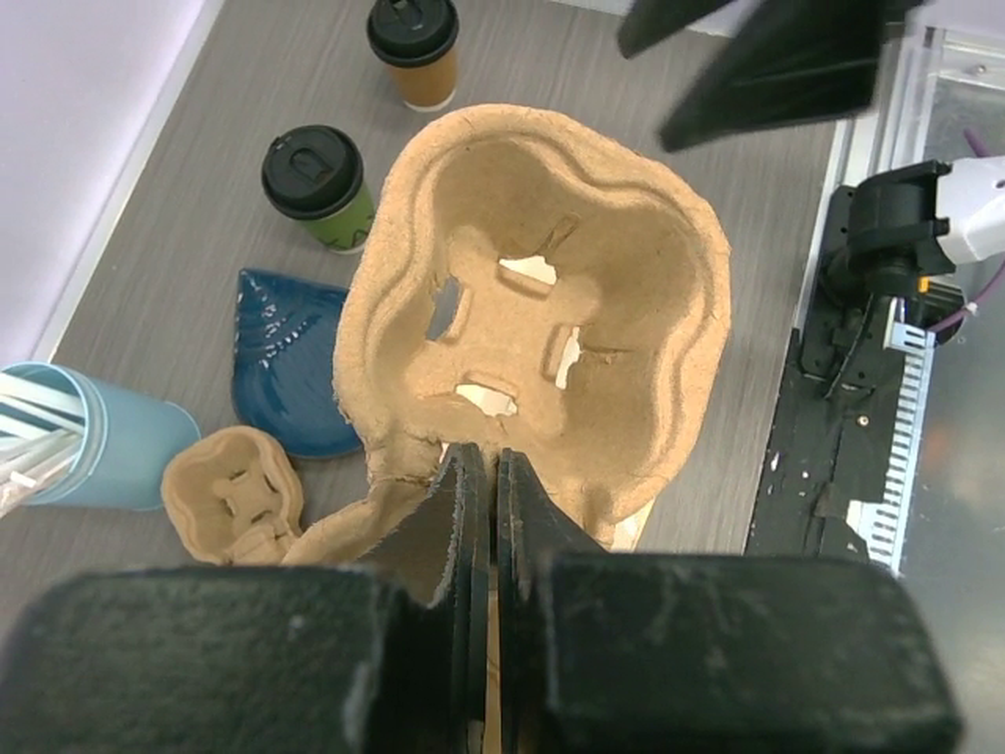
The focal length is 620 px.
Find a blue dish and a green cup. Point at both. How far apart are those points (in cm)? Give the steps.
Blue dish: at (288, 314), depth: about 59.8 cm
Green cup: at (311, 168), depth: about 52.2 cm
Difference in the image plane: about 12.5 cm
Depth difference = 59.8 - 52.2 = 7.6 cm
Total distance = sqrt(difference in the image plane^2 + depth difference^2) = sqrt(12.5^2 + 7.6^2) = 14.6 cm
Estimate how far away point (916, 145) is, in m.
0.622
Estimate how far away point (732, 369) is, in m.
0.581
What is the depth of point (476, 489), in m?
0.111
